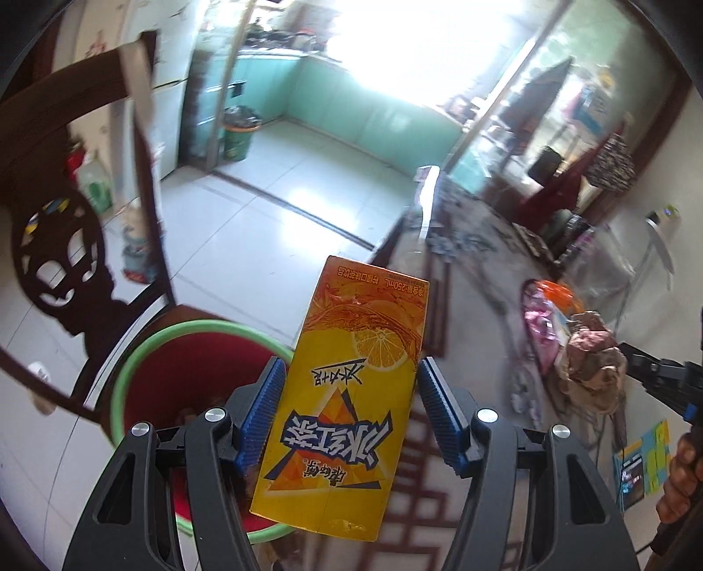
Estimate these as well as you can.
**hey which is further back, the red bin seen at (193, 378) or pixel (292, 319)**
Pixel (292, 319) is the more distant one.

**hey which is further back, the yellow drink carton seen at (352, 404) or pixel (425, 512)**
Pixel (425, 512) is the more distant one.

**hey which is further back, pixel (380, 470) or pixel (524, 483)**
Pixel (524, 483) is the more distant one.

